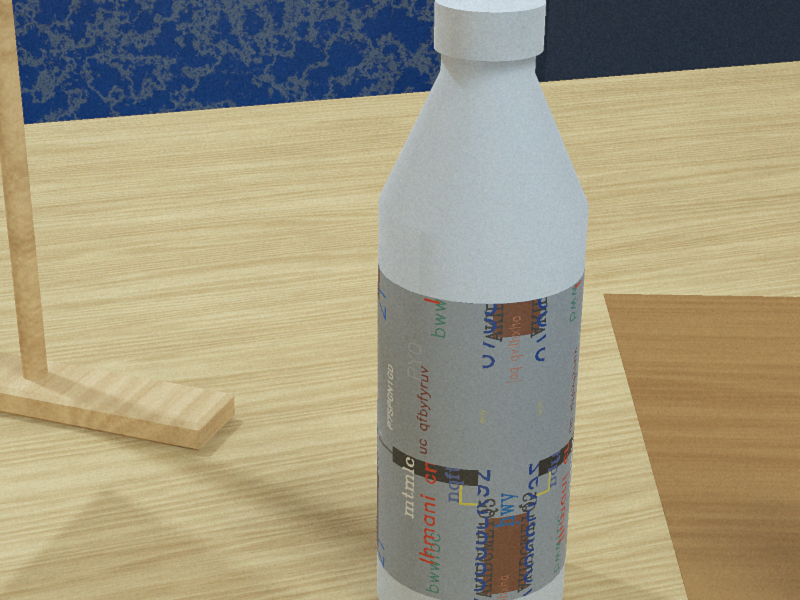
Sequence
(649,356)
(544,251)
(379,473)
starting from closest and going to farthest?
(544,251) < (379,473) < (649,356)

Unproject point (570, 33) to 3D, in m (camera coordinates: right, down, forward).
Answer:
(0.291, -0.455, 2.475)

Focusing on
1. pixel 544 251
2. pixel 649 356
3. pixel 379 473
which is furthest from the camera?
pixel 649 356

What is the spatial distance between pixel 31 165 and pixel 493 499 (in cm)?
51.7

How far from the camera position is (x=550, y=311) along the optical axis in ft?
1.320

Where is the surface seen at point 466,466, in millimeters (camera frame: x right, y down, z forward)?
(19, 48, 415)

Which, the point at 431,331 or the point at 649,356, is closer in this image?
the point at 431,331

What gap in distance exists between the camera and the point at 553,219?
393 millimetres

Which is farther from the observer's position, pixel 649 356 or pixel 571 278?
pixel 649 356

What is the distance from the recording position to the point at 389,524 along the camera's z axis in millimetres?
440

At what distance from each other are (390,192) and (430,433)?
70 mm

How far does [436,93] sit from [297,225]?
1.237ft

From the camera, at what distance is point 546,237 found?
1.285 ft

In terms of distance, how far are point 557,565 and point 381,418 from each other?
72 millimetres

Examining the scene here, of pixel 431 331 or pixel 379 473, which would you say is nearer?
pixel 431 331

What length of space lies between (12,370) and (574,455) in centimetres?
22.6

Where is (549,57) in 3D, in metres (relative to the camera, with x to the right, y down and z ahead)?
(0.256, -0.415, 2.480)

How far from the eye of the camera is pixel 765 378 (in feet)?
1.988

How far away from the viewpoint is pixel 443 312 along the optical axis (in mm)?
398

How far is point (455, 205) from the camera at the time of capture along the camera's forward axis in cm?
38.9

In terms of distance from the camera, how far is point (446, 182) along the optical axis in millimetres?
390

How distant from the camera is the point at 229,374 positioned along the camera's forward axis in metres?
0.606

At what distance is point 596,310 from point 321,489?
0.200 m
